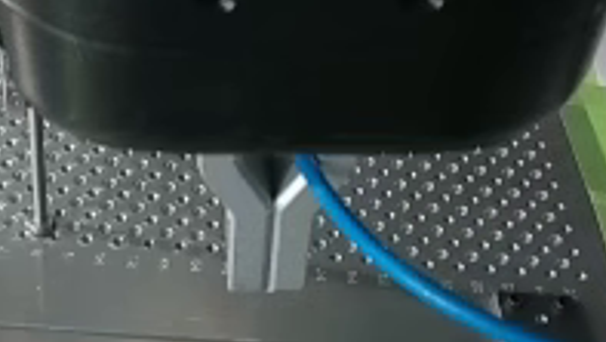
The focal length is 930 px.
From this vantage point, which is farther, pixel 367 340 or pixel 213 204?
pixel 213 204

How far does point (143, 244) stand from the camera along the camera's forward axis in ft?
1.916

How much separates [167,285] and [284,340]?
0.259 ft

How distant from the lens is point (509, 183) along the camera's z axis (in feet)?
2.239

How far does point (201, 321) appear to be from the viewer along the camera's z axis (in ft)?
1.809

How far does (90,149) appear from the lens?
0.634 meters

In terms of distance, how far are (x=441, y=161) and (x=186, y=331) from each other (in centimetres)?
24.0

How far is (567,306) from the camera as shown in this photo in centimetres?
60.5

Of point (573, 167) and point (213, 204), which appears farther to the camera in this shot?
point (573, 167)

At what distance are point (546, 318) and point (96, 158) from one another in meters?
0.307

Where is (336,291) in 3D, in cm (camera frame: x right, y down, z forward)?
(2.1, 7.5, 58.7)

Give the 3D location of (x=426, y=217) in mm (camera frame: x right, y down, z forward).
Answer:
(82, 31, 646)

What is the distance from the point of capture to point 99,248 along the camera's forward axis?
576 millimetres

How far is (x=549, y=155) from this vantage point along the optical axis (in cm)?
71.0

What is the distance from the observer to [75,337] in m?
0.528

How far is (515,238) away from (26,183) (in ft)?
1.077

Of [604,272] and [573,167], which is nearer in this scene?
[604,272]
